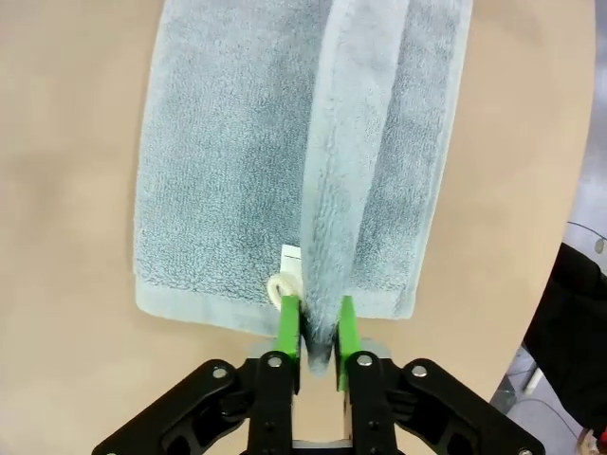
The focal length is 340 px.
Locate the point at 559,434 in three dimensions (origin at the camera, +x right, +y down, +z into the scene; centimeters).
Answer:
(178.3, 140.1, 162.8)

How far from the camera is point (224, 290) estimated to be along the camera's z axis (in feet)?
0.659

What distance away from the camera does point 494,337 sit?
22.7 centimetres

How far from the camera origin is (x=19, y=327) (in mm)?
206

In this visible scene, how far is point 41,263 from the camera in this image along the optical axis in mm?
191

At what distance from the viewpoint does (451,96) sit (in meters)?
0.173

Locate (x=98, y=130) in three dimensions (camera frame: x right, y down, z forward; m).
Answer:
(-0.120, -0.061, 0.169)

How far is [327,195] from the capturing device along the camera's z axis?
135 millimetres

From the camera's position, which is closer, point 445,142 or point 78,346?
point 445,142

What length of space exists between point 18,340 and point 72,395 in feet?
0.221

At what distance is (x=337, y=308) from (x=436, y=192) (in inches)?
3.89

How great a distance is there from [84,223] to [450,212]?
0.225 meters

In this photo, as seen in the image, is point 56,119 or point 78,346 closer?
point 56,119

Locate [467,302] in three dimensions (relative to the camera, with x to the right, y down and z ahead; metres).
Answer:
(0.111, 0.046, 0.215)

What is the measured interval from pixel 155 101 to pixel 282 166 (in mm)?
80

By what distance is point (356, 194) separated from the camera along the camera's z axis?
137 mm

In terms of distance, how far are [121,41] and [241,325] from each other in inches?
7.38

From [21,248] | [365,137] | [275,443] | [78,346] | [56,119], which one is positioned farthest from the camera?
[78,346]

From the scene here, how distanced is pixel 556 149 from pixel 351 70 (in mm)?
161

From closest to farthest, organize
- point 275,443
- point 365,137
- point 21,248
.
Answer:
1. point 275,443
2. point 365,137
3. point 21,248

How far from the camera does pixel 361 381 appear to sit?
0.095 metres

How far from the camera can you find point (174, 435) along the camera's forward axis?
7.7cm

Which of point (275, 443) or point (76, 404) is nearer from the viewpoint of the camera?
point (275, 443)
